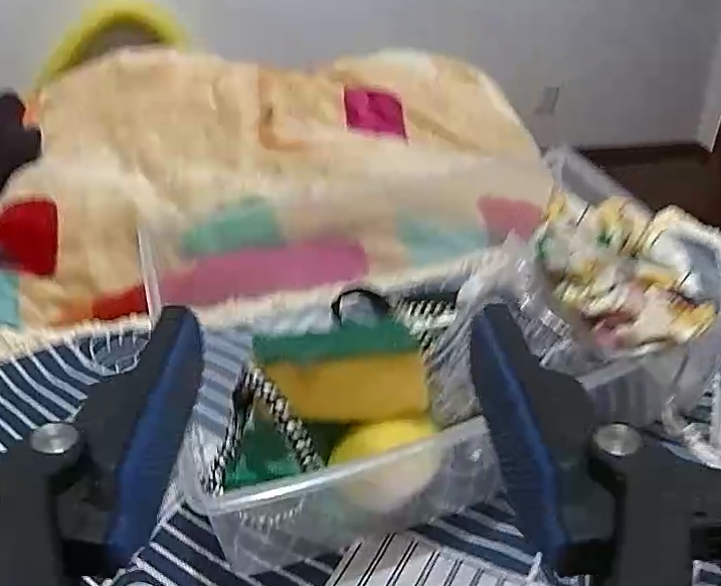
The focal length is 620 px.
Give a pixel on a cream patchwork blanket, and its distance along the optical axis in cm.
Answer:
(236, 135), 69.4 cm

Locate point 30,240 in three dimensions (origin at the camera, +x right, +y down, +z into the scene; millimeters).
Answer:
(-324, -40, 548)

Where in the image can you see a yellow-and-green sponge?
(338, 370)

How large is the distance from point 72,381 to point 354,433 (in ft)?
0.534

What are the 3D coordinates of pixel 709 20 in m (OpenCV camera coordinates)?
(1.322, -0.937, 1.869)

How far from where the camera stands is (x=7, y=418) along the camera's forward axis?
0.276 meters

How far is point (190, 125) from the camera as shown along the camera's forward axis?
68.6cm

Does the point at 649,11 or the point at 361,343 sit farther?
the point at 649,11

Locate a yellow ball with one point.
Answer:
(388, 438)

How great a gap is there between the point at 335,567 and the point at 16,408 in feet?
0.582

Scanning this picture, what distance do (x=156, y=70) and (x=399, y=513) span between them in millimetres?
668

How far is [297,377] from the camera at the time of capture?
224 mm

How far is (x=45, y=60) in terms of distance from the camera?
1292 mm

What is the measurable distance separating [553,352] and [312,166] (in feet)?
1.580

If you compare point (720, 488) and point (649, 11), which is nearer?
point (720, 488)

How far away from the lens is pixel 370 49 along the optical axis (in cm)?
155.5

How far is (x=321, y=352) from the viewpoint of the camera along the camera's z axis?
225mm

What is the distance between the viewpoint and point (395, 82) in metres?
0.813

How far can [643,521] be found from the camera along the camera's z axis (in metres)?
0.070

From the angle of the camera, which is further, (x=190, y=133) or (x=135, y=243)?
(x=190, y=133)
